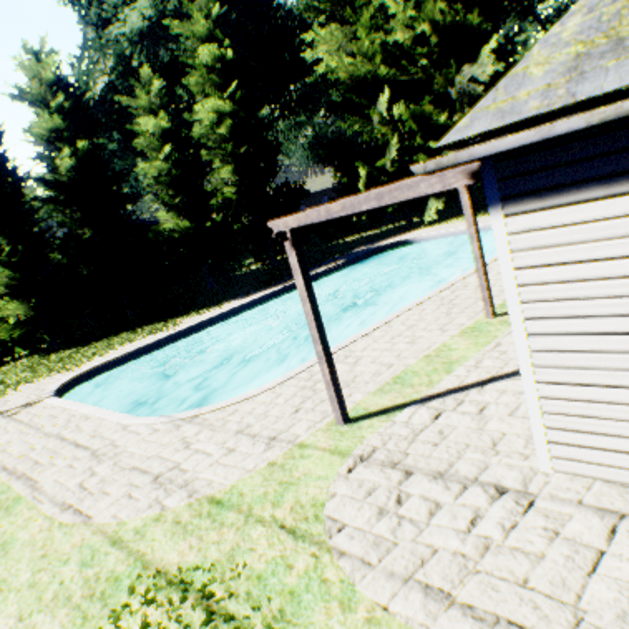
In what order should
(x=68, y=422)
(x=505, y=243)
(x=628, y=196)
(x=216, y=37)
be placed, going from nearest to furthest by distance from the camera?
(x=628, y=196) → (x=505, y=243) → (x=68, y=422) → (x=216, y=37)

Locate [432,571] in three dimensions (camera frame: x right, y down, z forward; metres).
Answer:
(1.01, 2.25, 4.61)

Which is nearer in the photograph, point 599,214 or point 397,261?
point 599,214

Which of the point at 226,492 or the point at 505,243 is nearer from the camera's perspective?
the point at 505,243

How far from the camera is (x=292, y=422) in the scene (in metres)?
8.64

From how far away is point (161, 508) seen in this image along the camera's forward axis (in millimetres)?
6949

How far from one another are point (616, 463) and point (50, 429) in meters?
11.4

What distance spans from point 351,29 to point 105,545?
32560 millimetres

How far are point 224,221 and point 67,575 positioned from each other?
89.7 ft

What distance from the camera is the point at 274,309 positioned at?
23.6 m

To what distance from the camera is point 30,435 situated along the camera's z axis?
1193 cm

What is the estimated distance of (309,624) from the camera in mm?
4372

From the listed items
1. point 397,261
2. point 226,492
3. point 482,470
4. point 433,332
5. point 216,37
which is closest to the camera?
point 482,470

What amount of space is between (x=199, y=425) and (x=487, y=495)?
569 centimetres

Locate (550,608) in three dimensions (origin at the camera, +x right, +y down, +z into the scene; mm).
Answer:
(1734, 2185, 3965)

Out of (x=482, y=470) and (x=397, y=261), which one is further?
(x=397, y=261)

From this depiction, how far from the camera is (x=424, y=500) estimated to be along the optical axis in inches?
223

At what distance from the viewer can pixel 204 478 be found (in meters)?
7.48

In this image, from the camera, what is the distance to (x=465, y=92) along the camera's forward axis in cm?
2865

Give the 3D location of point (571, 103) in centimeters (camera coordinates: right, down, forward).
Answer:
(191, -157, 414)

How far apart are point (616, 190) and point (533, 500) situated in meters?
2.93

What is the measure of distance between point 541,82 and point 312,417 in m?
5.78

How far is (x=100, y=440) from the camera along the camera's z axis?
1029 cm
